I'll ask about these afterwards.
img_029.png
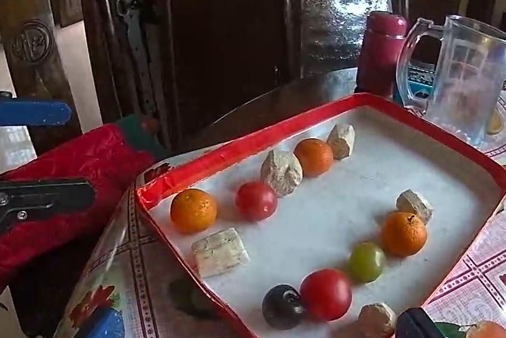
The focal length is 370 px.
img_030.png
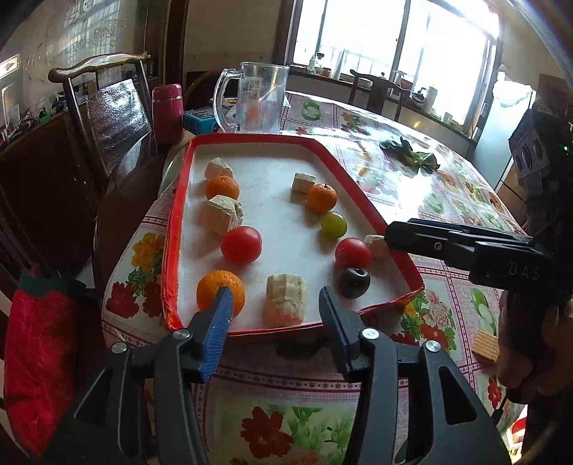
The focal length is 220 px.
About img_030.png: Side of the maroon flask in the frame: left.
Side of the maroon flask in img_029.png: right.
